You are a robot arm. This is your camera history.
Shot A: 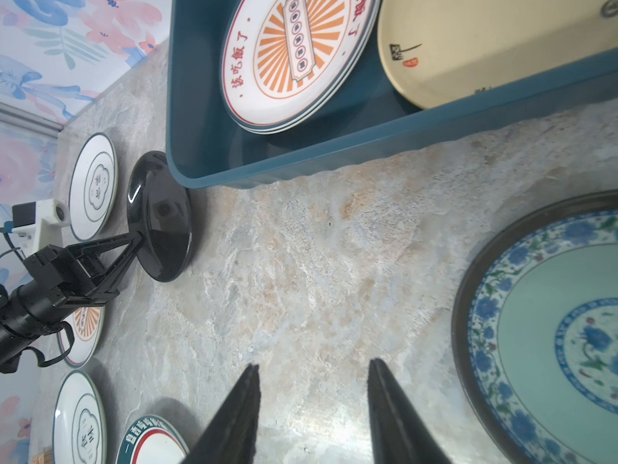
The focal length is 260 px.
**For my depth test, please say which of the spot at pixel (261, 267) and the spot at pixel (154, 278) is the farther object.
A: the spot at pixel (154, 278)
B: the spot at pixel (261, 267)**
A

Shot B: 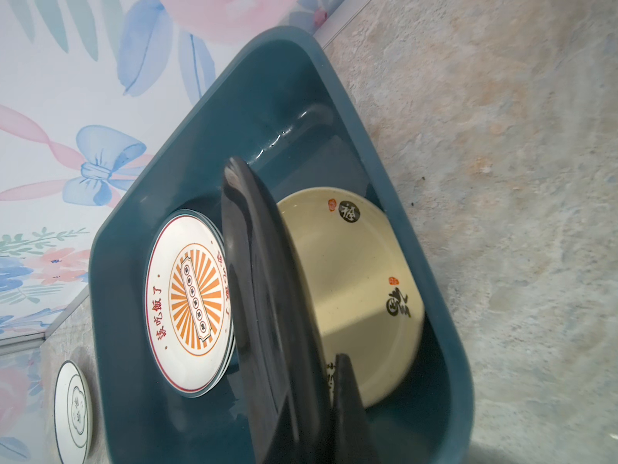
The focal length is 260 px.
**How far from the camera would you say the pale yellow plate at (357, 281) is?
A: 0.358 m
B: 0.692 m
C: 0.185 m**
C

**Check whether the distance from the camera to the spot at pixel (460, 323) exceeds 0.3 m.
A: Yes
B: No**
B

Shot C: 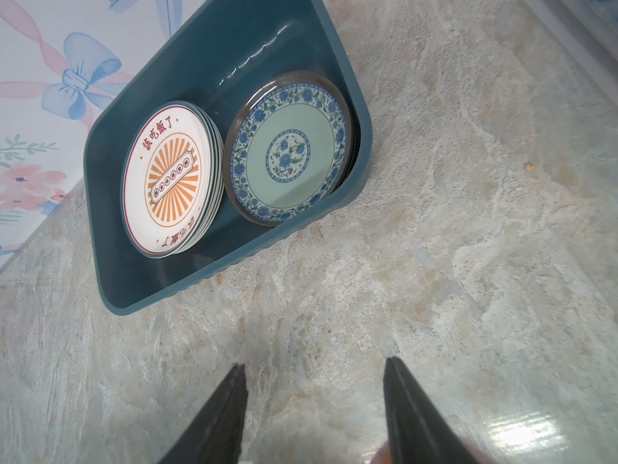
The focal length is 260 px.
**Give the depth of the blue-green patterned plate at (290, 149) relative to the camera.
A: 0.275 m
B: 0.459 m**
A

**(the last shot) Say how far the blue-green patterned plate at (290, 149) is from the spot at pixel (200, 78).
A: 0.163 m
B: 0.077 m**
A

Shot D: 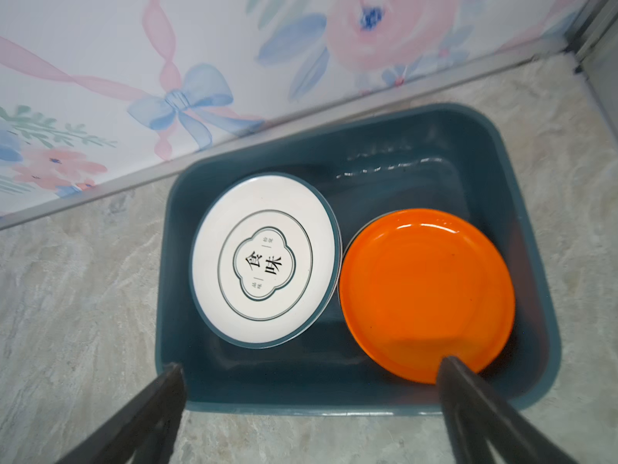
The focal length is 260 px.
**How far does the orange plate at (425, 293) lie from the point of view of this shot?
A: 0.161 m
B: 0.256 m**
B

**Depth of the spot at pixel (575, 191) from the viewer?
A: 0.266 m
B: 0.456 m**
A

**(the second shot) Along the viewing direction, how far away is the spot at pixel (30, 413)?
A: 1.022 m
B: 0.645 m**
B

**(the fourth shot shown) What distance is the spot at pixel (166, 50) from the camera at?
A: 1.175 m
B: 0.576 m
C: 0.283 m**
C

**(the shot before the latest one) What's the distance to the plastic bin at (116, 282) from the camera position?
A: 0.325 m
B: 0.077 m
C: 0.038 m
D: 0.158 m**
A

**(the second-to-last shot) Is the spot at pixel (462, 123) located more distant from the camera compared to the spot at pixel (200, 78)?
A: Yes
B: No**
B

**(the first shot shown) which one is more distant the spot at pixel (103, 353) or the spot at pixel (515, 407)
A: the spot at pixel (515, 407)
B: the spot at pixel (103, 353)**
B

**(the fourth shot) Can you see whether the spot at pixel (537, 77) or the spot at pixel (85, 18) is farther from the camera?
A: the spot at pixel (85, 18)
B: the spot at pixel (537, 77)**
B

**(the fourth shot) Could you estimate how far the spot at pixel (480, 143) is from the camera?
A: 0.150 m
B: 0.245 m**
B

